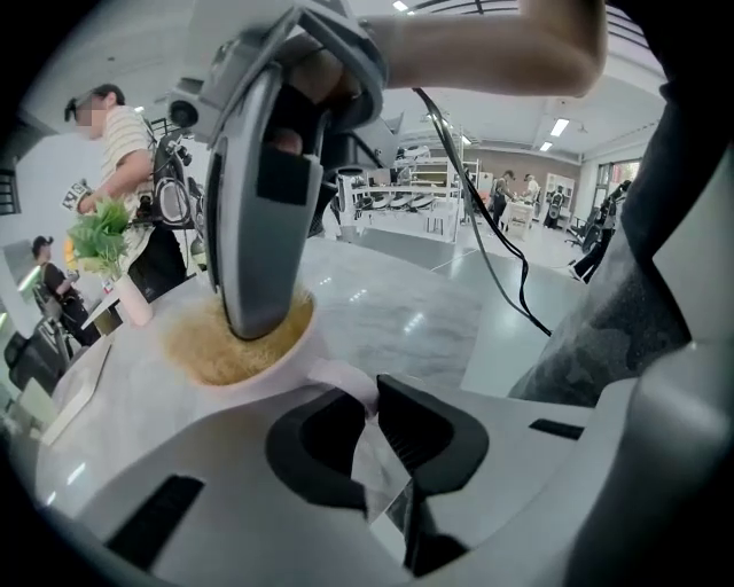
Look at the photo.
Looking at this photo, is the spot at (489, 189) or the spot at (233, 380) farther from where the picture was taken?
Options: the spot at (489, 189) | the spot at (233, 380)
the spot at (489, 189)
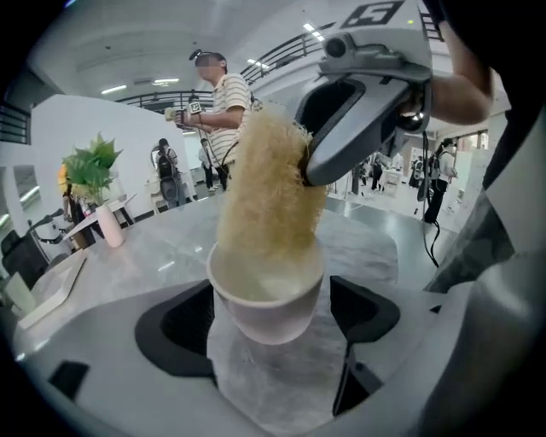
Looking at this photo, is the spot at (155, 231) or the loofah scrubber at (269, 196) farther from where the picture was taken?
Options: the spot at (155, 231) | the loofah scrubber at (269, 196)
the spot at (155, 231)
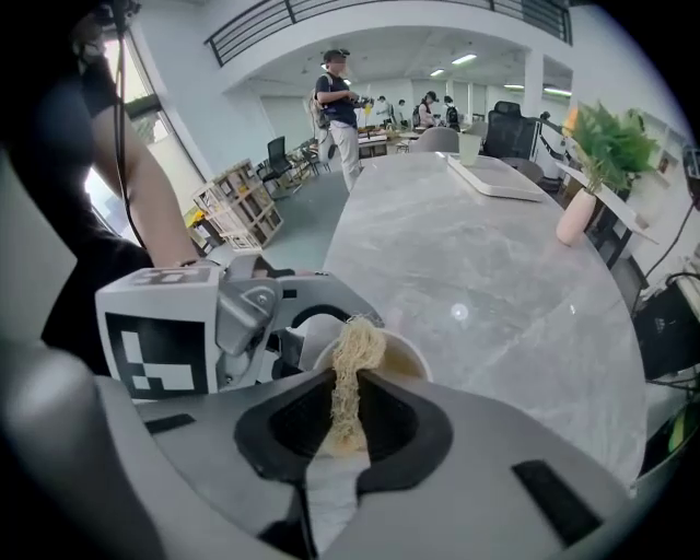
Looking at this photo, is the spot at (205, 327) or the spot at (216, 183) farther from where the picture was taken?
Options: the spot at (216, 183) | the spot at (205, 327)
the spot at (216, 183)
